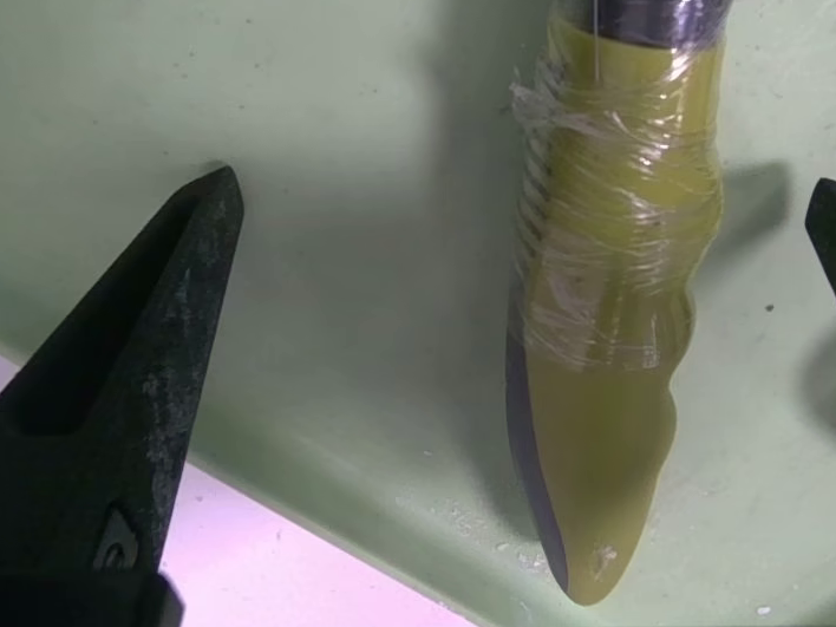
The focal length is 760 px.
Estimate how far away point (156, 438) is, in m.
0.086
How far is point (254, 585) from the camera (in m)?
0.172
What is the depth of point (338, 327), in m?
0.139
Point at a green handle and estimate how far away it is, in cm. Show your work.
Pixel: (613, 272)
Edge pixels: (514, 305), (691, 323)
Size in the image = sqrt((691 - 514)^2 + (323 - 305)^2) = 178 px
Physical size: about 2.6 cm
Distance from the camera = focal length * physical size / size in the image = 760 * 2.6 / 178 = 11.1 cm
